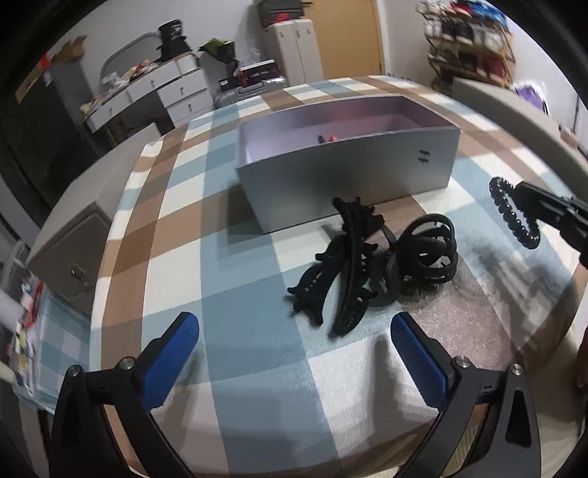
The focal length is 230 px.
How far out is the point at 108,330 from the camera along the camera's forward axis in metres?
0.153

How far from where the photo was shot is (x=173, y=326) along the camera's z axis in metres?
0.090

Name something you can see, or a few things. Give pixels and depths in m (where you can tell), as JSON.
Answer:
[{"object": "open silver box", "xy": [346, 184], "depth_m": 0.158}, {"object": "grey bedside cabinet", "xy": [70, 253]}]

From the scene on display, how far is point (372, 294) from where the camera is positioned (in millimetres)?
126

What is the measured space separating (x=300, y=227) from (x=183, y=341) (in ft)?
0.401

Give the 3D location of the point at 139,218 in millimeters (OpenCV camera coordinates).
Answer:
(-207, -43, 247)

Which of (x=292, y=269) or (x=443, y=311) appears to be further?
(x=292, y=269)

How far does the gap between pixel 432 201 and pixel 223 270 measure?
187 mm

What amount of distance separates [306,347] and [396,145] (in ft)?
0.483

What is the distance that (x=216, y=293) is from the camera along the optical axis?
0.158 meters

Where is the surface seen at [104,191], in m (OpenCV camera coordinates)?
(-0.314, -0.100, 0.266)

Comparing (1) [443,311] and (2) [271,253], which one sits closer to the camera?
(1) [443,311]

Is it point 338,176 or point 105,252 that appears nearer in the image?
point 338,176

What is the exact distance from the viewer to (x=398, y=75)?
5.401ft

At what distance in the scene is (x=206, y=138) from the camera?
0.359 m

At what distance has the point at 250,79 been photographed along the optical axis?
106.9 centimetres

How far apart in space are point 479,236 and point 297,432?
19.2 centimetres

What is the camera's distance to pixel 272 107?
394mm
